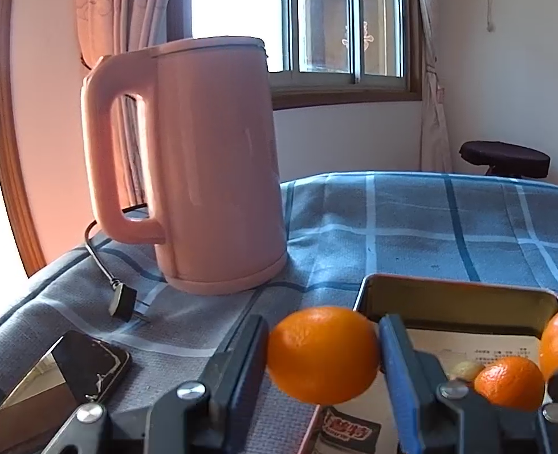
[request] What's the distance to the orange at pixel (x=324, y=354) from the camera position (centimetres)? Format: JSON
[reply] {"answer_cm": 10.4}
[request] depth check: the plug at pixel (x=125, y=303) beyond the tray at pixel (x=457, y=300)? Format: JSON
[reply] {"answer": true}
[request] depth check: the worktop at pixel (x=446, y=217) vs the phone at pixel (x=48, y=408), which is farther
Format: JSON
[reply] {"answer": "worktop"}
